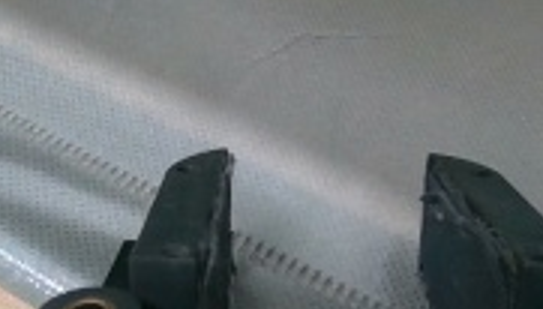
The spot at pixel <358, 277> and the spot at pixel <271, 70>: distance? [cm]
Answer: Straight line: 5.8 cm.
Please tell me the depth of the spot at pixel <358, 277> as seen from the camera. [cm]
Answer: About 9.6 cm from the camera.
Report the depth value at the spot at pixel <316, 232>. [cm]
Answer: It's about 10.2 cm away.
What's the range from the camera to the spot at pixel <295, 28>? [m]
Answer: That's 0.148 m.
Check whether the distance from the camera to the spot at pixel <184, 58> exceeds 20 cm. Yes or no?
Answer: No.
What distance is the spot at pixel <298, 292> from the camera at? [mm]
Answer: It's roughly 95 mm from the lens.
